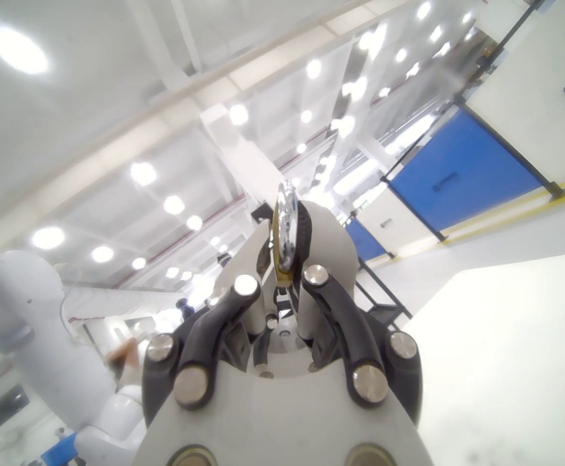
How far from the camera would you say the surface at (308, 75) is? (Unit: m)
3.45 meters.
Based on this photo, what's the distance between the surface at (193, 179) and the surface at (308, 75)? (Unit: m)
2.45 meters.
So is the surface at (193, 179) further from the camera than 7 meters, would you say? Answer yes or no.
No.
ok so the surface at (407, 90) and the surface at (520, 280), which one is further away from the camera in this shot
The surface at (407, 90).
